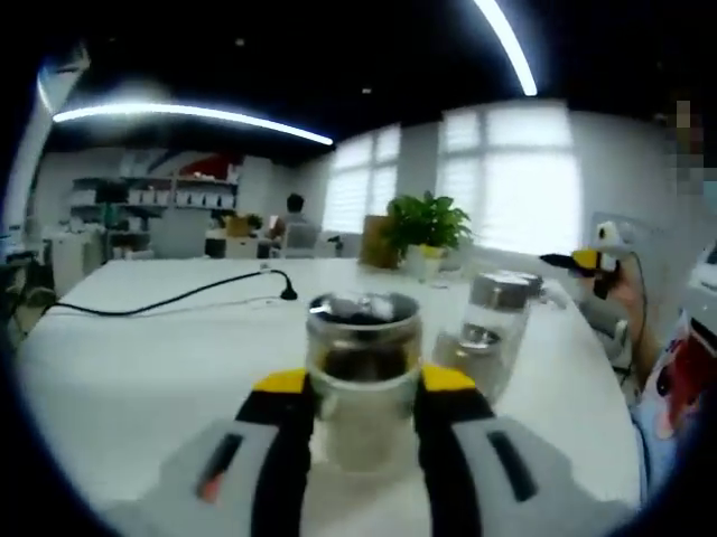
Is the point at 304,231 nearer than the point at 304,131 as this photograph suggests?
Yes

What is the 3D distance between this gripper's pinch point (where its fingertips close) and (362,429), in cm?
4.7

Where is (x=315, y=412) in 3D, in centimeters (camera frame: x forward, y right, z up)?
(8.9, -2.2, -6.6)

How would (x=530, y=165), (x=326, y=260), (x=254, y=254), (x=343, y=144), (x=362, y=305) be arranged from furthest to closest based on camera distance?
(x=343, y=144)
(x=254, y=254)
(x=530, y=165)
(x=326, y=260)
(x=362, y=305)

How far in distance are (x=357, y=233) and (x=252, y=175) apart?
2.915m

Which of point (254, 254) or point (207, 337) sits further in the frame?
point (254, 254)

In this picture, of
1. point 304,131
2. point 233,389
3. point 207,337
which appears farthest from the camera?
point 304,131

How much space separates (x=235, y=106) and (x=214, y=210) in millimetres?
2231

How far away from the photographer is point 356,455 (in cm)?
8.4

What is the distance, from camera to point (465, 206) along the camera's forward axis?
2.401 metres

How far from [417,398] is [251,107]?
3.937 metres

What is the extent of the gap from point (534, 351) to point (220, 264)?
0.930 meters

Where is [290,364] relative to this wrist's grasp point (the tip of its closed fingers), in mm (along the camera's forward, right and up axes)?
(103, -78, -55)

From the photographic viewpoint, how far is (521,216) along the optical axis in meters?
1.935

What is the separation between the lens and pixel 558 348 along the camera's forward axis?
0.927 feet

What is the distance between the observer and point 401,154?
9.996 feet

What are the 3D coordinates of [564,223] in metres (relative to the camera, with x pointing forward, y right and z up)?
(1.599, 1.890, 0.407)

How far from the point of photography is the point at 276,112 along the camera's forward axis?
289.6cm

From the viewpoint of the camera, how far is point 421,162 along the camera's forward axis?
9.200 feet

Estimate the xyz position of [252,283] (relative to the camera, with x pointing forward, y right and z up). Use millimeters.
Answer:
(541, -284, -44)

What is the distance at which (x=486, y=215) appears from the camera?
7.282 ft

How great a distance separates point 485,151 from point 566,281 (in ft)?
5.368

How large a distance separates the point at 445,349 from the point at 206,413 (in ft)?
0.604

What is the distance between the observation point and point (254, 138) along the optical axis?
13.280ft

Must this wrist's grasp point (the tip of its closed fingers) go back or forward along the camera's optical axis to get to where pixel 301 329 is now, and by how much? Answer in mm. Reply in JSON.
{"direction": "forward", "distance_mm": 198}

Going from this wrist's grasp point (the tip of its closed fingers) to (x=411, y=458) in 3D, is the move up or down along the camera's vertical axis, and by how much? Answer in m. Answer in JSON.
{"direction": "down", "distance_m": 0.080}

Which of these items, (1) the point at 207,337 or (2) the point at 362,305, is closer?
(2) the point at 362,305
